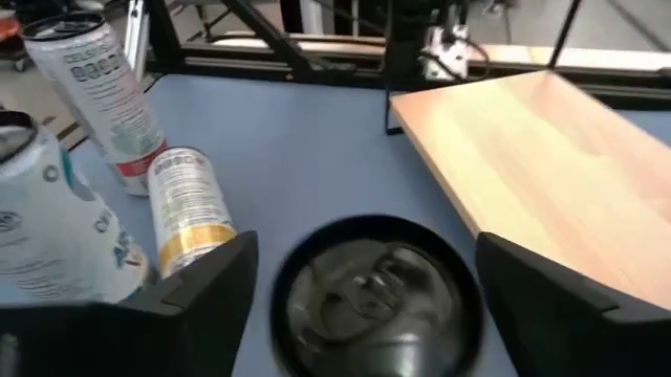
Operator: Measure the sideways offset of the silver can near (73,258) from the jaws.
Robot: 14.4 centimeters to the left
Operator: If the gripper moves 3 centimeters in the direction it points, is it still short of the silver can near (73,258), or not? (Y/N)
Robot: Y
